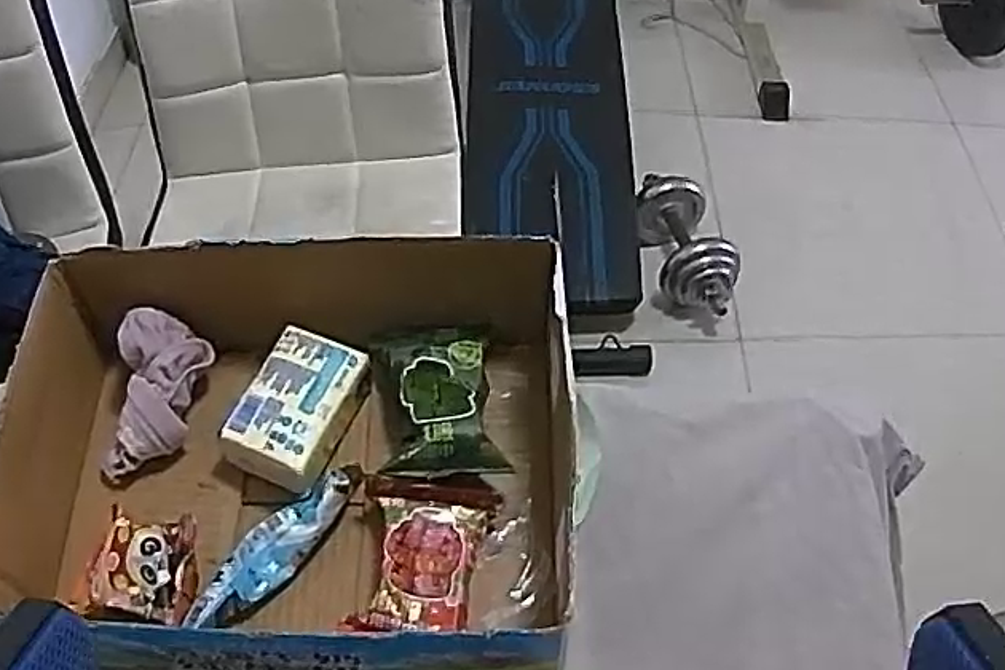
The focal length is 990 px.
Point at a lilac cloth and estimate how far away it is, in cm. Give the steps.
Location: (165, 356)
Edges: (153, 461), (169, 315)
Size in pixels = sqrt((169 - 153)**2 + (461 - 315)**2) = 147 px
Physical size ~ 9.6 cm
Distance = focal length * physical size / size in pixels = 990 * 9.6 / 147 = 64.7 cm
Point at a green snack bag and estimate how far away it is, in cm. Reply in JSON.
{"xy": [429, 370], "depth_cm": 61.6}
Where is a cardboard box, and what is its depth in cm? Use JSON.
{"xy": [40, 514], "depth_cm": 56.1}
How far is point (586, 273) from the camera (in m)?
1.536
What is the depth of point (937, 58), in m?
2.095
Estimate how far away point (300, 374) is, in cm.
61.2
